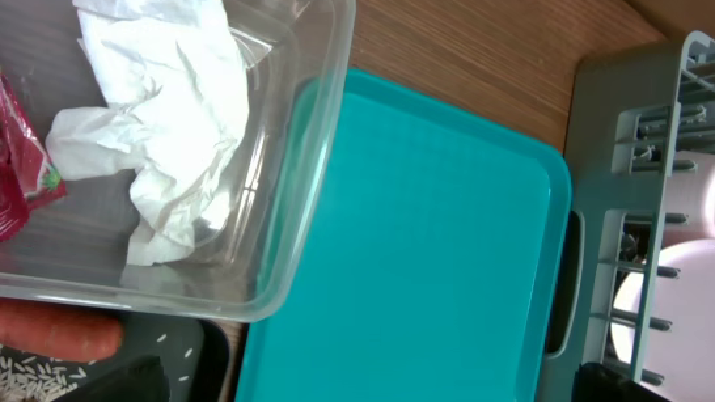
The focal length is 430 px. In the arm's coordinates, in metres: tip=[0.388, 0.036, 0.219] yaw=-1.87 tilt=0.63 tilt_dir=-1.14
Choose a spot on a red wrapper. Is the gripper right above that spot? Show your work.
Red wrapper: pixel (7, 182)
Where the gripper would land: (214, 260)
Offset right in the image: about -0.105 m
Offset up in the image: about 0.048 m
Image right, in the arm's axes = (cos(yaw), sin(yaw)) = (cos(-1.87), sin(-1.87)) = (-0.295, -0.956)
Image up, in the arm's axes = (-sin(yaw), cos(yaw)) = (0.956, -0.295)
Move = offset right * image right + offset up * image up = -0.105 * (-0.295, -0.956) + 0.048 * (0.956, -0.295) = (0.077, 0.086) m
Target = tip + move = (0.388, 0.036) + (0.077, 0.086) = (0.465, 0.122) m
Distance to move = sqrt(0.077^2 + 0.086^2) = 0.115 m
Lined up (within 0.02 m)? 0.115 >= 0.02, so no
